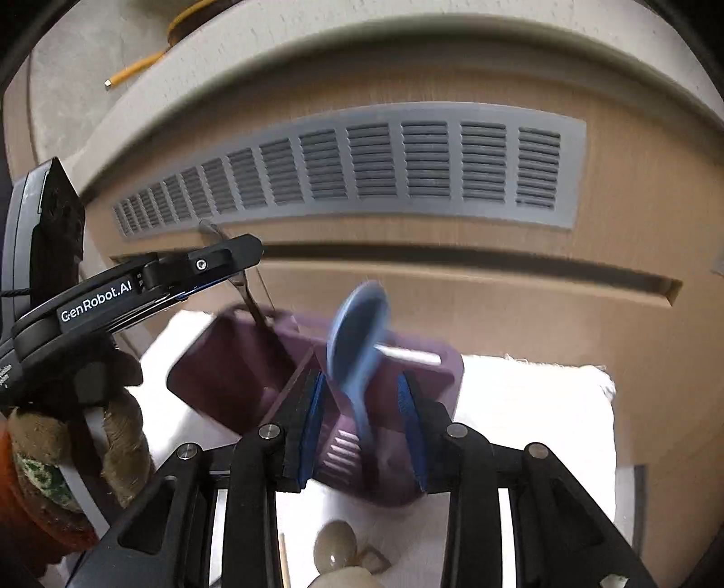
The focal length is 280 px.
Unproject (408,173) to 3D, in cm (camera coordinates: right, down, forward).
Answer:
(3.3, -9.0, 17.2)

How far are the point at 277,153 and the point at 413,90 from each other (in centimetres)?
11.4

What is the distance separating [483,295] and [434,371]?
0.356 ft

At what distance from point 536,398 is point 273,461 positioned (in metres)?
0.241

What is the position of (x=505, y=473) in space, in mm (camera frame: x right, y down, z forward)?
(42, 48, 62)

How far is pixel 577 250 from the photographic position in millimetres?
160

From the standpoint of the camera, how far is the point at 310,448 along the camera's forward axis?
7.9cm

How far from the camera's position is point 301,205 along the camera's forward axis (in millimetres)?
215

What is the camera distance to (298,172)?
19.5 centimetres

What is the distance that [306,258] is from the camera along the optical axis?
26.4 centimetres

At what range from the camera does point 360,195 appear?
19.5 cm

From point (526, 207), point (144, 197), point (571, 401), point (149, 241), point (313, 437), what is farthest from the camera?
point (149, 241)

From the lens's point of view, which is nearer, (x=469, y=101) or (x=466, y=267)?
(x=469, y=101)

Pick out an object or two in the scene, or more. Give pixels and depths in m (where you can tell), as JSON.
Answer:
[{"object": "grey vent grille", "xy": [362, 167], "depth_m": 0.178}, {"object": "pale spoon", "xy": [335, 543], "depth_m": 0.151}, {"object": "blue spoon", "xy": [357, 334]}, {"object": "purple caddy", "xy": [254, 375], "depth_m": 0.247}, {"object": "white towel", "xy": [534, 407], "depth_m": 0.206}]

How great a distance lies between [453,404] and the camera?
0.127 metres

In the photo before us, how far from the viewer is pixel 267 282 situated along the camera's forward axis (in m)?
0.297

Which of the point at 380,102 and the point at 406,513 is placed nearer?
the point at 380,102

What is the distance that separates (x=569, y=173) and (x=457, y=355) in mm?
143
